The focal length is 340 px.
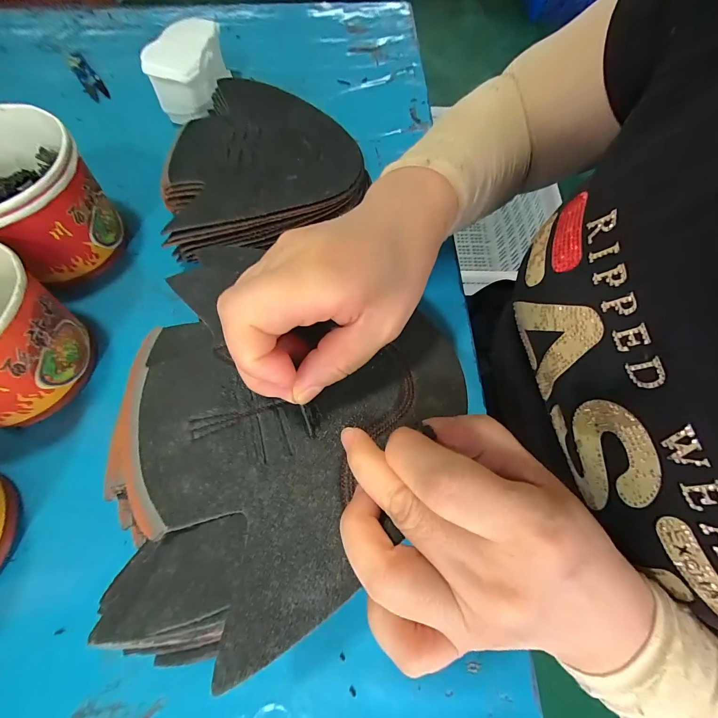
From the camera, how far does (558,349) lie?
19.4 centimetres

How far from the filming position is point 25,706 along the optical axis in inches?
7.53

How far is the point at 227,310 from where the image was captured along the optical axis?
0.121m

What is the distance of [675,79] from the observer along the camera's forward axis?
6.19 inches

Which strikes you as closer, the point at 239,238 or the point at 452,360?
the point at 452,360

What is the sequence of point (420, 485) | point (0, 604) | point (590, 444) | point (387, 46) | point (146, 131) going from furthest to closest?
point (387, 46) → point (146, 131) → point (0, 604) → point (590, 444) → point (420, 485)

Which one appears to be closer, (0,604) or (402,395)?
(402,395)

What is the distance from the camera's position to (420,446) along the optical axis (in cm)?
12.5

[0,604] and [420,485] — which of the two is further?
[0,604]

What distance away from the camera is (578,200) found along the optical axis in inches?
7.54

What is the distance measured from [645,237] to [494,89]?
0.166 m

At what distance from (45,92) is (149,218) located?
0.295 m

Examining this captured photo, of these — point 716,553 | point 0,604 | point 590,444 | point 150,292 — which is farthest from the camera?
point 150,292

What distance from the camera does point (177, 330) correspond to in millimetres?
209

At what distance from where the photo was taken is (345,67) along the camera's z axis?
0.460 m

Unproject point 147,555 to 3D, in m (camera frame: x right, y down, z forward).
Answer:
(-0.103, 0.095, 0.164)

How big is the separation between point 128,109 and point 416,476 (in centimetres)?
56.2

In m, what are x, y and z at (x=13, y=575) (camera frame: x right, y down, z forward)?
(-0.221, 0.139, 0.217)

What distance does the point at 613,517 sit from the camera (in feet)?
0.580

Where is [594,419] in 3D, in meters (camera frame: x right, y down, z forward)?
(0.125, 0.032, 0.179)

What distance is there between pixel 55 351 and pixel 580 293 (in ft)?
1.099

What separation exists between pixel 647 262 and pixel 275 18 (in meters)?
0.642

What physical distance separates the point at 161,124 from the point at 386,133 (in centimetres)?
27.2
